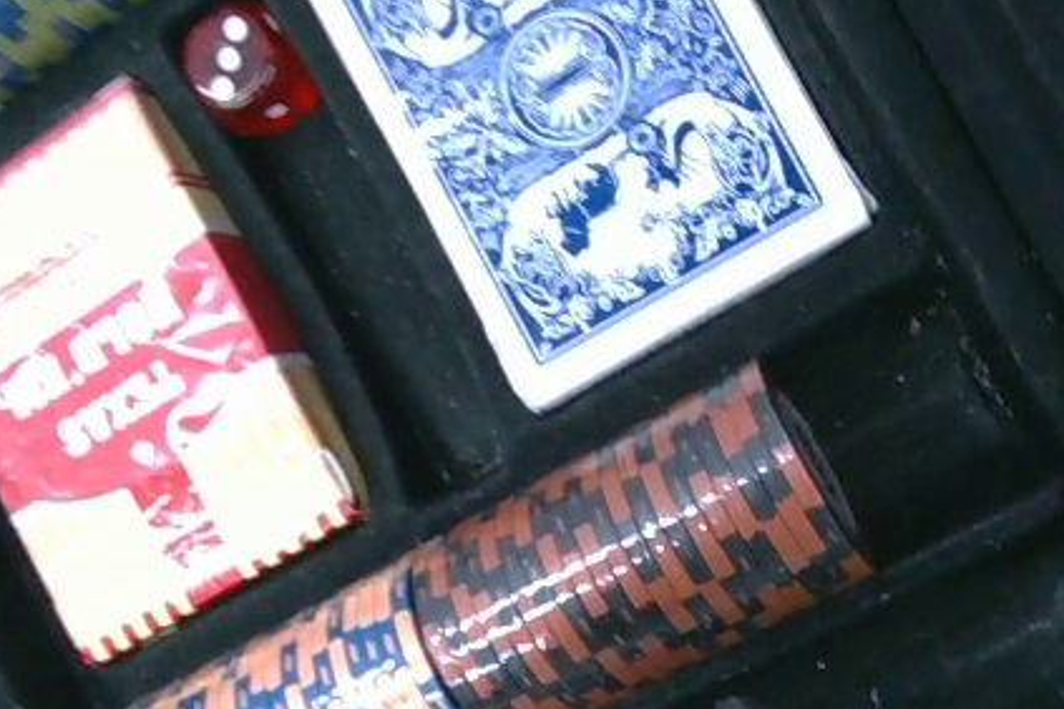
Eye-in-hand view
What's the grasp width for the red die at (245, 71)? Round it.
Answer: 2 centimeters
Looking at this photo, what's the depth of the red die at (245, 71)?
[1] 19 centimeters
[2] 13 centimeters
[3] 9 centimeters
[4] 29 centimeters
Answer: 1
